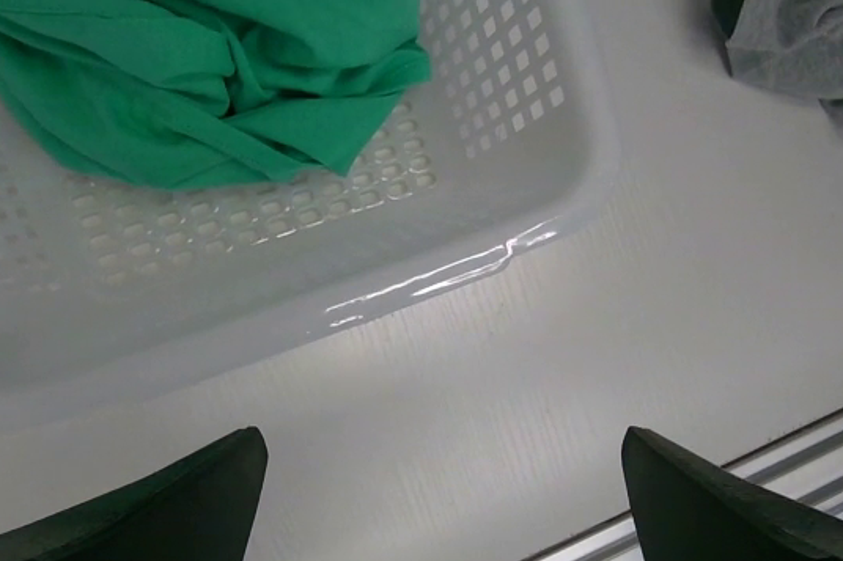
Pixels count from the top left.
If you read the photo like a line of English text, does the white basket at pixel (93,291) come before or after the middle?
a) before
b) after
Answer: a
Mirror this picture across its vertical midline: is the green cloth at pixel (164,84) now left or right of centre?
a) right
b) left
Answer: a
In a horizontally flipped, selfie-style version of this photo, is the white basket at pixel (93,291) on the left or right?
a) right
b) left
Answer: a
